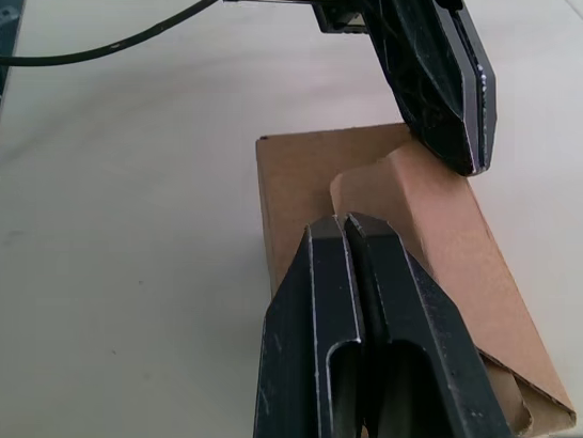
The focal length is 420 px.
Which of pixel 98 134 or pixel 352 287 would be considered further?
pixel 98 134

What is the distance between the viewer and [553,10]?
31.2cm

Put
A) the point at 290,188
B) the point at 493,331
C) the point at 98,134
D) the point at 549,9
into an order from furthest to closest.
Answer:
the point at 549,9 → the point at 98,134 → the point at 290,188 → the point at 493,331

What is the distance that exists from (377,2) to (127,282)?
0.149 m

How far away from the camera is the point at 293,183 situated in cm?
13.0

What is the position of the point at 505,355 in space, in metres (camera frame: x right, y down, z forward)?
(0.049, 0.031, 0.095)

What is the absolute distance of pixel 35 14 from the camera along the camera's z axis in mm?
290

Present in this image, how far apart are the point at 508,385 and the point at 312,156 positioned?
0.273 ft

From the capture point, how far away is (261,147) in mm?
134

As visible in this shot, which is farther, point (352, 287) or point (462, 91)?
point (462, 91)

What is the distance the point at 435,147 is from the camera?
0.407 ft

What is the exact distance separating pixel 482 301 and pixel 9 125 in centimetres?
25.8

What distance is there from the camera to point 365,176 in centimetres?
12.0

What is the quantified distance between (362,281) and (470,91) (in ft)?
0.254

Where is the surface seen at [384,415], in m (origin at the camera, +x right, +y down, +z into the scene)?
(0.014, 0.030, 0.063)

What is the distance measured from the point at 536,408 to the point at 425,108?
8.4 centimetres

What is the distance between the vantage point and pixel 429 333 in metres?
0.060

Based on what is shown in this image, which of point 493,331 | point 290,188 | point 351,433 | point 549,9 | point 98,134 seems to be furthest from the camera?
point 549,9

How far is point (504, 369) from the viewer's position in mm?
94

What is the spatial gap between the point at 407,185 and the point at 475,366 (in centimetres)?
6.3

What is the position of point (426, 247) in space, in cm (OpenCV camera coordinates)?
(3.4, 0.7, 10.3)

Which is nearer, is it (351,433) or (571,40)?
(351,433)

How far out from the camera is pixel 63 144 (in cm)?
23.0
